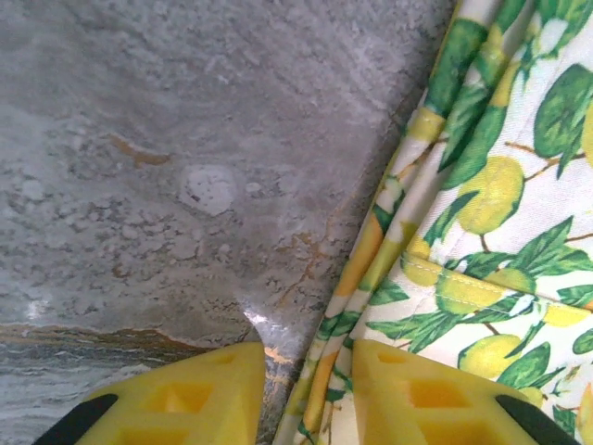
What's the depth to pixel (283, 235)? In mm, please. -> 79 millimeters
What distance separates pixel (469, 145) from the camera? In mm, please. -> 74 millimeters
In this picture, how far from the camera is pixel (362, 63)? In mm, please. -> 70 millimeters
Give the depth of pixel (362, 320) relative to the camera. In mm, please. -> 88 millimeters
